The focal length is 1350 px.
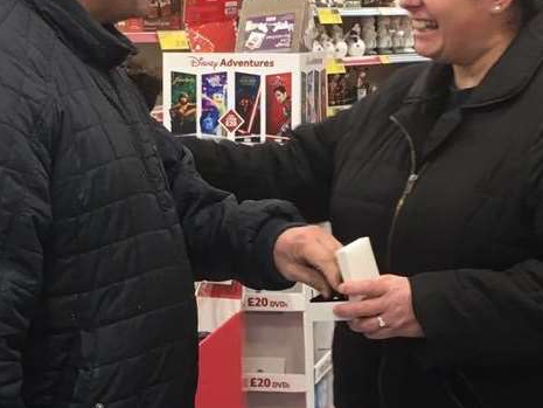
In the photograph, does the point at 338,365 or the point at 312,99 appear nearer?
the point at 338,365

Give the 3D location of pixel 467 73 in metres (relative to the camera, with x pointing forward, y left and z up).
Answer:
(2.28, -0.33, 0.22)

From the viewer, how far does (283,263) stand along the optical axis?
2.18 metres

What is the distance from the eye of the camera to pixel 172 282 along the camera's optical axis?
1.88 m

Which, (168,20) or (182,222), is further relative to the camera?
(168,20)

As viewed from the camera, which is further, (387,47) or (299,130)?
(387,47)

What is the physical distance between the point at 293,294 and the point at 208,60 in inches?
27.8

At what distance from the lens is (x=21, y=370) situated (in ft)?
5.63

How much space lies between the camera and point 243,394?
12.6ft

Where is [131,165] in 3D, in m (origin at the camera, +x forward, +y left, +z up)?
(1.83, 0.19, 0.05)

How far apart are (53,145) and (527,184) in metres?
0.74

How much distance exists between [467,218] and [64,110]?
67 centimetres

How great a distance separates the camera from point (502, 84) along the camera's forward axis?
6.97 feet

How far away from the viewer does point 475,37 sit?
7.31 feet

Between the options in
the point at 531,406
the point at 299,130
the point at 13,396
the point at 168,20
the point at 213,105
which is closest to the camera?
the point at 13,396

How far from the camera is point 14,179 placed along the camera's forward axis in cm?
168

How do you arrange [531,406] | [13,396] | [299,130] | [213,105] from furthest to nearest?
[213,105], [299,130], [531,406], [13,396]

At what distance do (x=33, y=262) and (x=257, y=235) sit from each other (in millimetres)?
578

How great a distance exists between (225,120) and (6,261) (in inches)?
83.6

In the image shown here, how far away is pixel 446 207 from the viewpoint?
2096 millimetres

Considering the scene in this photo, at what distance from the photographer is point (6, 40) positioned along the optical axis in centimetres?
176

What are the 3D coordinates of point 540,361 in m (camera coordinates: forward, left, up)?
(2.06, -0.41, -0.24)

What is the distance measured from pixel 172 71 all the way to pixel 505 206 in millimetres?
1908
